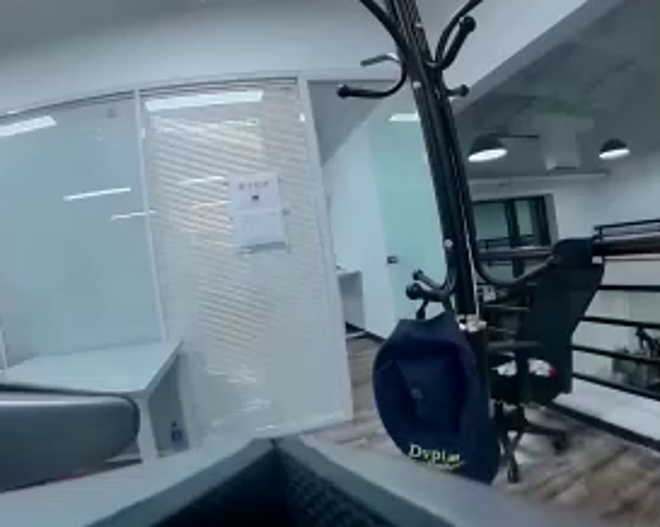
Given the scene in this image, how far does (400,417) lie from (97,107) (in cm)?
248.1

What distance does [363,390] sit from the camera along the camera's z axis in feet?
9.13

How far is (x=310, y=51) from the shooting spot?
233.1 centimetres

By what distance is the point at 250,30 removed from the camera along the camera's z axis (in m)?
2.22

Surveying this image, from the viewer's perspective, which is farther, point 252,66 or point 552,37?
point 252,66

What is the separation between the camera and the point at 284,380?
2193 millimetres

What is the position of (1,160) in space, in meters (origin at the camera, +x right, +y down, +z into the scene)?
(-2.108, -0.689, 1.741)

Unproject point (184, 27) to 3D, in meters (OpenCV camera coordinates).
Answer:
(-0.945, -1.632, 2.100)

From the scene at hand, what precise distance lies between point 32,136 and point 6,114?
0.959 ft

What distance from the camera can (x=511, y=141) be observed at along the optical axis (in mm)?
4446

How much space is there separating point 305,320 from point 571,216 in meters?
5.18

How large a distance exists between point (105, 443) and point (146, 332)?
7.091 feet

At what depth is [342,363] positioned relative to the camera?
2.31m

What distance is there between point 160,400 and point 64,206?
1340 millimetres

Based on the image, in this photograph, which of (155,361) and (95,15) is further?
(95,15)

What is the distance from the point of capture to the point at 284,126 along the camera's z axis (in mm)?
2273

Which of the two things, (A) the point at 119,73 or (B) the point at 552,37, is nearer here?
(B) the point at 552,37

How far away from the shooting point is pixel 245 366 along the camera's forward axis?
2.12 m

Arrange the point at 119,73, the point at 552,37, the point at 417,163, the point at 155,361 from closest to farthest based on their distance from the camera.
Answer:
the point at 155,361 < the point at 552,37 < the point at 119,73 < the point at 417,163

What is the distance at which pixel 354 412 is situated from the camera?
2.46 m

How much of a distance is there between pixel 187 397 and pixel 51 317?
984 millimetres

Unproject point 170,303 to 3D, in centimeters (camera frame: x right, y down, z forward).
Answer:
(-94.5, 24.1, 201.7)

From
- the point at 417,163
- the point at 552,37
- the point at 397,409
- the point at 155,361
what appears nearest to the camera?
the point at 397,409
